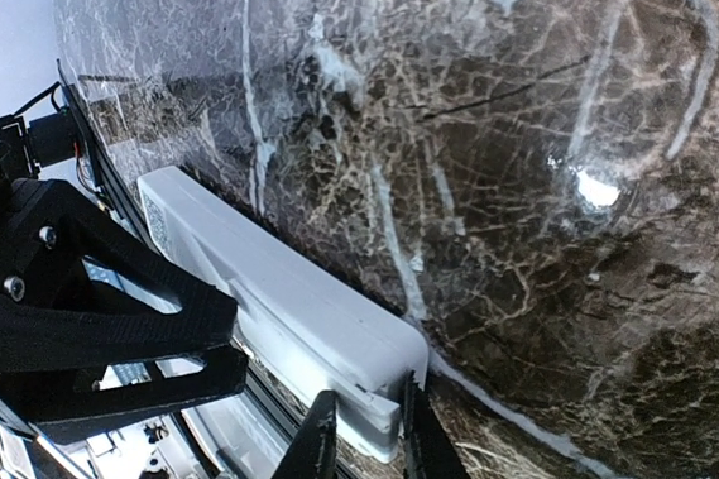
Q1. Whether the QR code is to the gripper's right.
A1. No

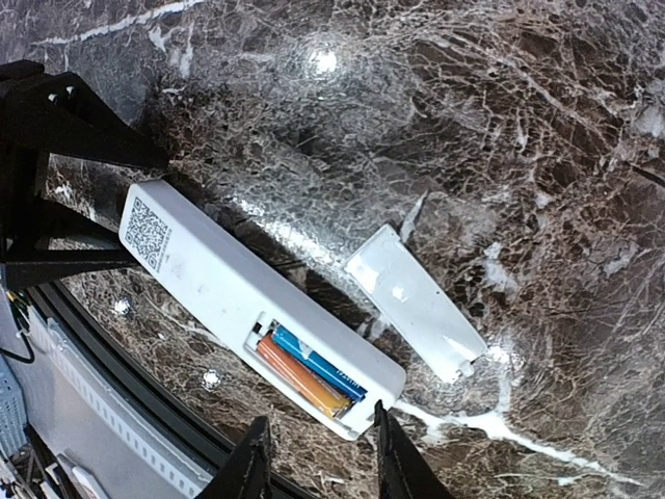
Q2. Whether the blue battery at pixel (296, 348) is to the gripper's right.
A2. No

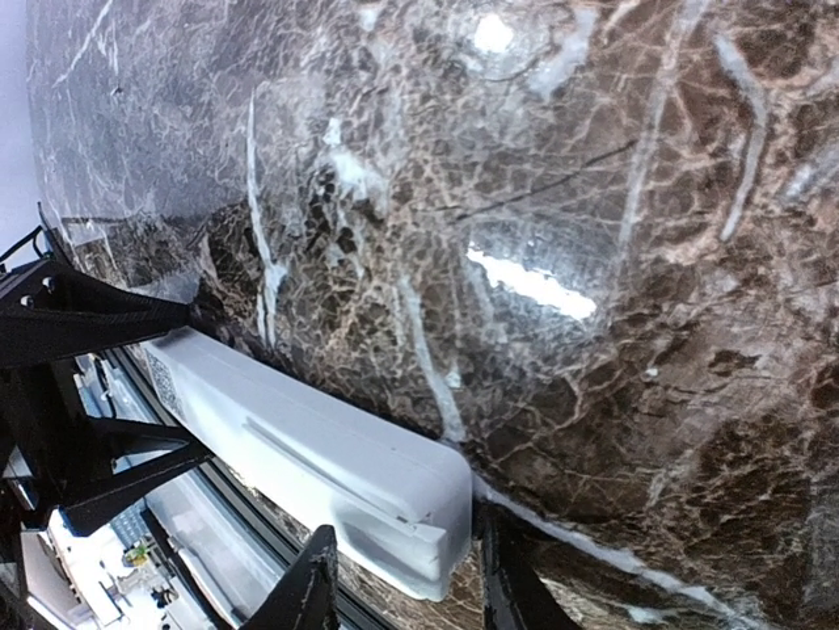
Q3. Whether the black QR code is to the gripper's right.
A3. No

